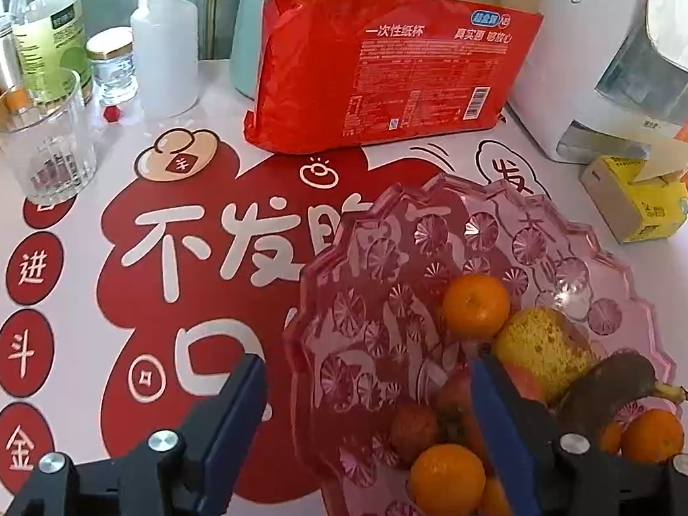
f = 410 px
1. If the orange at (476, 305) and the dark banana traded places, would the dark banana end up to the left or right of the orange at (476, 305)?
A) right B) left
B
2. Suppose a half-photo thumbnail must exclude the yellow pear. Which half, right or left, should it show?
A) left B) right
A
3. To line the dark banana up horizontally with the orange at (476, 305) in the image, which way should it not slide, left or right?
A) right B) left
A
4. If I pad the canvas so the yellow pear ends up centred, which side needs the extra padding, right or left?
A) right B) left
A
